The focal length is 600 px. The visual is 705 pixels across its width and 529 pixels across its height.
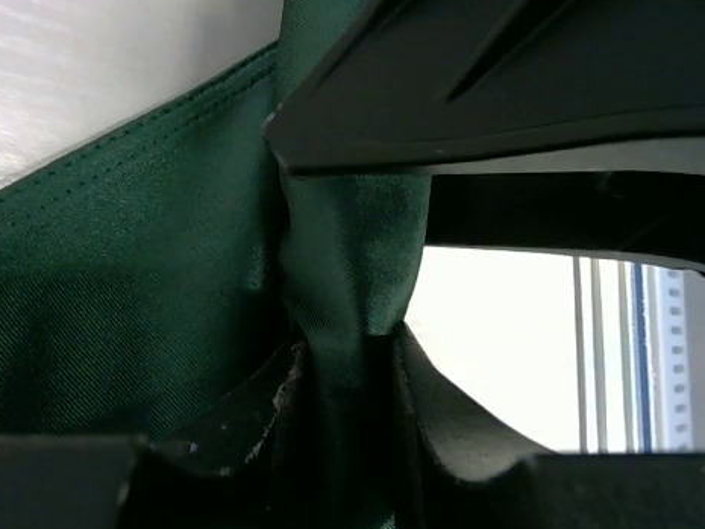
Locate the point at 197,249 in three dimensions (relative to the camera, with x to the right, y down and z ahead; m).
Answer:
(-0.034, -0.003, 0.130)

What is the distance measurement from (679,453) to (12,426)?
108 millimetres

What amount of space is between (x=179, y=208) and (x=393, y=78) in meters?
0.06

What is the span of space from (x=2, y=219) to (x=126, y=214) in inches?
0.89

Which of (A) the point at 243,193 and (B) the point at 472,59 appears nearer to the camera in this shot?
(B) the point at 472,59

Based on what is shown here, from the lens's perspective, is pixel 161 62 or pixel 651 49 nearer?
pixel 651 49

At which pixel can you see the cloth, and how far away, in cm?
(134, 306), 12.0 cm

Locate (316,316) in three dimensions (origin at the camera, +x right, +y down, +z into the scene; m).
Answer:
(-0.008, 0.011, 0.130)

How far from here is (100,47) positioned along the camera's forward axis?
4.87 inches

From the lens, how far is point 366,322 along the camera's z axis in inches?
5.01

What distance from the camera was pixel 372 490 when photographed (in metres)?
0.13

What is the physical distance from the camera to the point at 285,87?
0.14 m

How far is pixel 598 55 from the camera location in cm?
8.0

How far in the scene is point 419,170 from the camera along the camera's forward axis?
0.10m

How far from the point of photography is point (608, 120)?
75mm

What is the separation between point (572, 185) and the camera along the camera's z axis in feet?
0.46

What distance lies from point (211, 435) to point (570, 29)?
0.08m

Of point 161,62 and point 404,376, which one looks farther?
point 161,62
